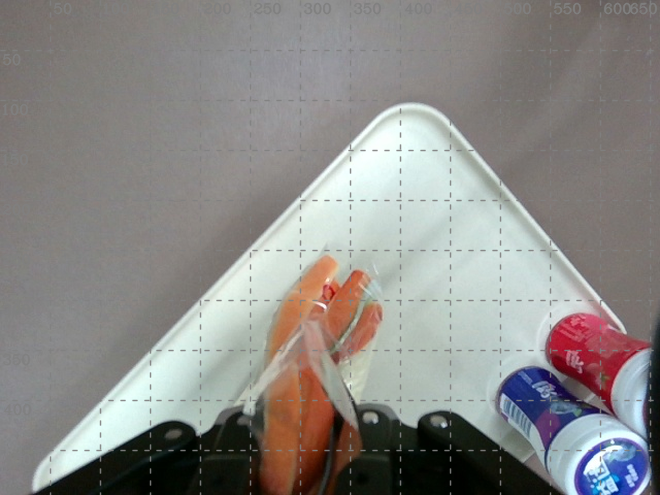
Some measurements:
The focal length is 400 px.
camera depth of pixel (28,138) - 24 cm
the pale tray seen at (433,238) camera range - 27 cm
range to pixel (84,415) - 27 cm
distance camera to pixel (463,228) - 27 cm
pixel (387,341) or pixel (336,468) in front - Pixel (336,468)
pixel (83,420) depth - 27 cm
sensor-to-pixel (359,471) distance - 8 cm
